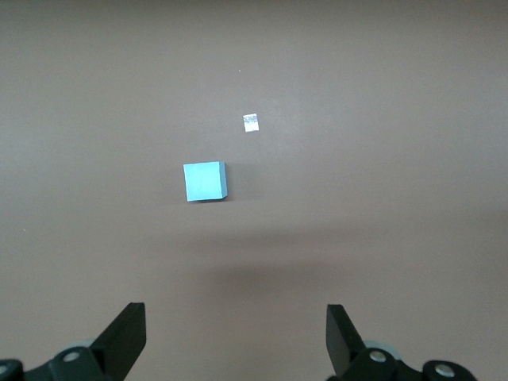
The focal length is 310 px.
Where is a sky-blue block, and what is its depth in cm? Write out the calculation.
Location: (205, 178)
Edge pixels: (185, 183), (226, 179)
Apparent size = sqrt((226 - 185)**2 + (183 - 179)**2) = 41 px
Actual size ~ 6.7 cm
Depth = focal length * actual size / apparent size = 310 * 6.7 / 41 = 50.7 cm
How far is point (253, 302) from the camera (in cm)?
57.8
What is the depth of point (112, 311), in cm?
59.2
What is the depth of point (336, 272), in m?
0.565
